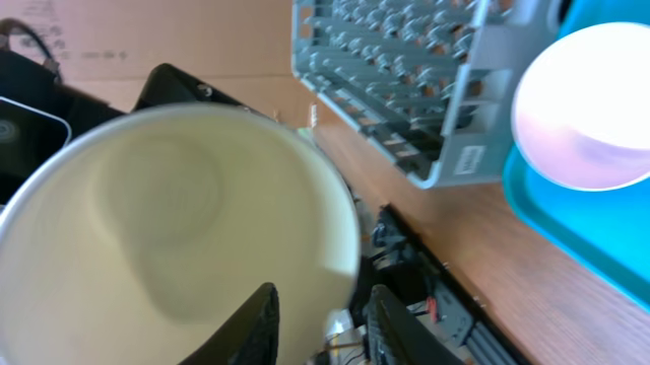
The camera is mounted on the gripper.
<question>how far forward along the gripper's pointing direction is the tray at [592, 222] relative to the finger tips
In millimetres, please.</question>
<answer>179</answer>
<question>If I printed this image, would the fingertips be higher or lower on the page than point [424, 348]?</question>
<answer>higher</answer>
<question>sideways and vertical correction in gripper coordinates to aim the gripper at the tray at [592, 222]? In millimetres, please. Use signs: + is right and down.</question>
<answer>240, 83</answer>
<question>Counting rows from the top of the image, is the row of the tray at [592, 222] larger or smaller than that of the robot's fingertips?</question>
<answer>smaller</answer>
